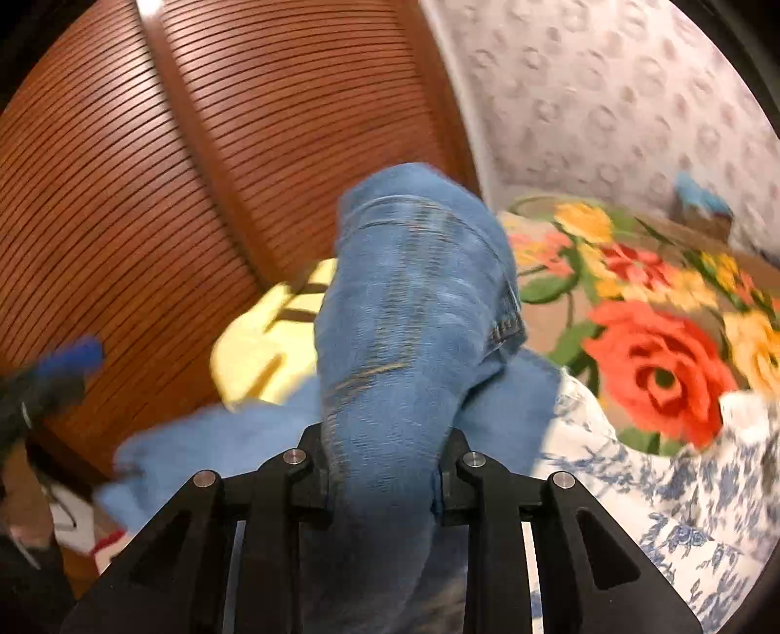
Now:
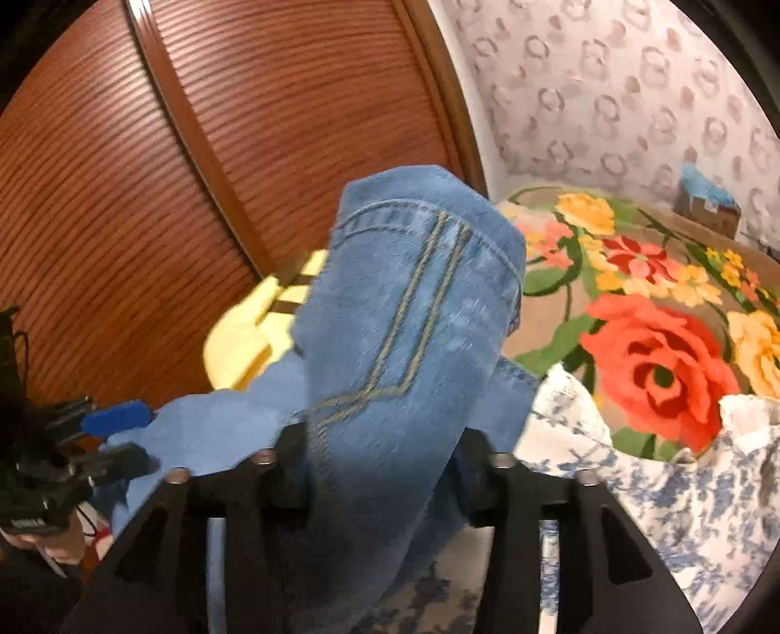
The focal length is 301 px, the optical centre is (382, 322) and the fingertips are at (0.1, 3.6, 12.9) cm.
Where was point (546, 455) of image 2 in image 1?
[565, 452]
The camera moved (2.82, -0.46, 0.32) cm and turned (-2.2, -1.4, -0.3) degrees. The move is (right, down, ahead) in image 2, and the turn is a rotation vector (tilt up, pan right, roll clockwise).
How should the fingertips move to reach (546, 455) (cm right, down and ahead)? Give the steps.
Same point in image 1: (565, 452)
Lens distortion: too large to triangulate
Estimated depth ≈ 22.1 cm
Right of the camera ≈ 14.8 cm
Down from the camera ≈ 11.9 cm
Offset = (right, down, depth) - fingertips = (14.8, 11.9, 22.1) - (0.1, 3.6, 12.9) = (14.7, 8.3, 9.2) cm
Between the fingers? no
